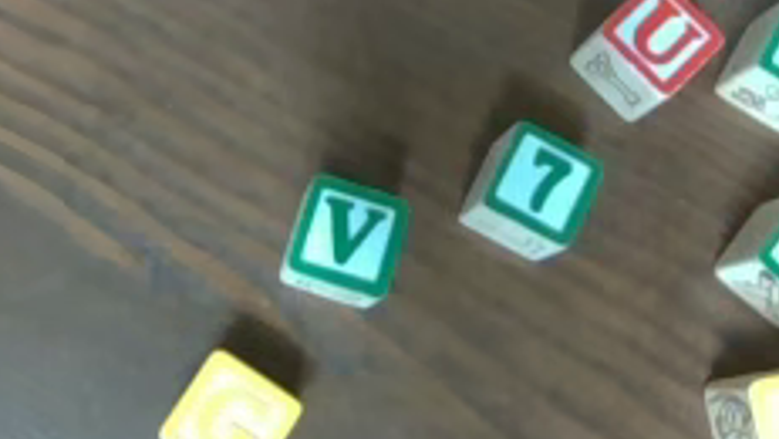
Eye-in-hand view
If the arm slides the yellow cube @ (231, 420) to the right in the image, does that move it toward or away from the green-edged cube @ (531, 200)?
A: away from
B: toward
-> B
In a pixel editor, which arrow, left or right, would you hold to drag a marker placed on the yellow cube @ (231, 420) over to the green-edged cube @ (531, 200)?
A: left
B: right
-> B
